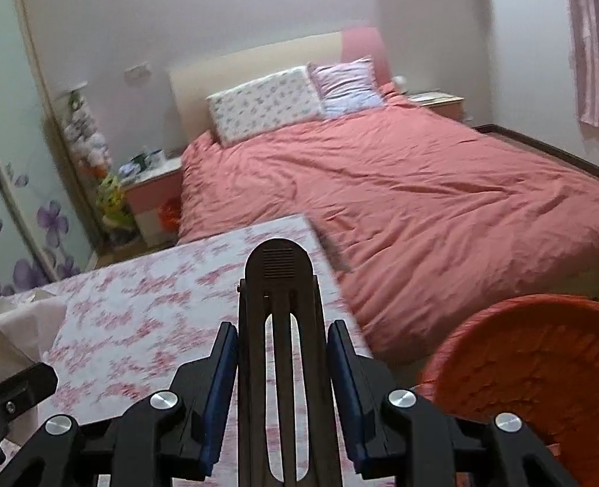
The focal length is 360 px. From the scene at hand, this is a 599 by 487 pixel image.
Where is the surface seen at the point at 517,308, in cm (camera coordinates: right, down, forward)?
(22.8, 6.7, 31.9)

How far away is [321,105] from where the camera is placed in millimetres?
2106

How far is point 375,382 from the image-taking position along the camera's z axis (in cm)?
8.7

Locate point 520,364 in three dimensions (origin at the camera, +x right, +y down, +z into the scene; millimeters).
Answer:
(265, 143, 349)

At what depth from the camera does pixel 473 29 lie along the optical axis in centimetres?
233.2

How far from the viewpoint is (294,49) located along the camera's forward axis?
6.864 ft

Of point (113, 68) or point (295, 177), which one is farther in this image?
point (113, 68)

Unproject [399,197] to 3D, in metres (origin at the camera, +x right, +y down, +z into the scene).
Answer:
(0.320, -0.145, 1.106)

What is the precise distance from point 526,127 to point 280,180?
7.566ft

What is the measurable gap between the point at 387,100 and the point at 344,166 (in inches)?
41.48

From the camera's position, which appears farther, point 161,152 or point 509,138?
point 509,138

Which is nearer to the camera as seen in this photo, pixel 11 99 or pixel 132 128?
pixel 11 99

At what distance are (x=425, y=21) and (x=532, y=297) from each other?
2.695 meters

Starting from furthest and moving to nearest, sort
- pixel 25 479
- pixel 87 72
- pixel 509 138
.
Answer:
pixel 509 138, pixel 87 72, pixel 25 479

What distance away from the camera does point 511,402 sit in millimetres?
381

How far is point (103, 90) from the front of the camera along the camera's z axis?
76.65 inches

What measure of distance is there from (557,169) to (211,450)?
140.8 cm

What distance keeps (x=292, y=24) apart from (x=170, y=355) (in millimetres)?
2342

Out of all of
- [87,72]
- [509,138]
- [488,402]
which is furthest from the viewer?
[509,138]

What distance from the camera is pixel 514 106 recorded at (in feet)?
8.017

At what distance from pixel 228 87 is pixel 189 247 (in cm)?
184.9

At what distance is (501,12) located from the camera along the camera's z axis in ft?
6.855

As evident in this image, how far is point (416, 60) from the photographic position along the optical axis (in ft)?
7.768
